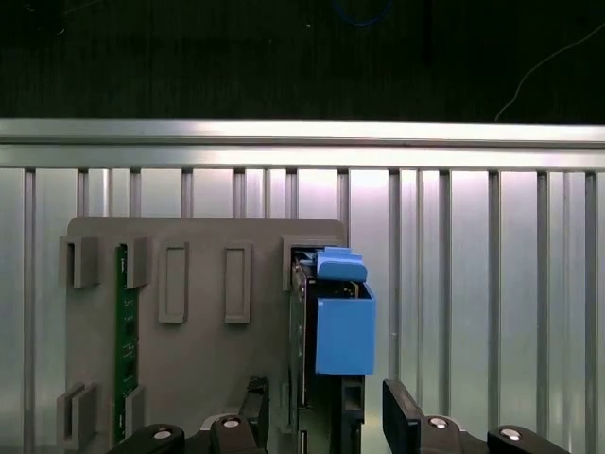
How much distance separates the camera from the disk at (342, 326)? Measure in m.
Approx. 0.128 m
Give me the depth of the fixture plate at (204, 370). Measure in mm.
Approx. 276 mm
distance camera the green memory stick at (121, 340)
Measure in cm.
Approx. 25.2 cm
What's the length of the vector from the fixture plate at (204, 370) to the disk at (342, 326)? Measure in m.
Approx. 0.185 m
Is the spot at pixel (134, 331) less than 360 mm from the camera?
Yes
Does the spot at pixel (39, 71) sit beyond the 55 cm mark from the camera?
Yes
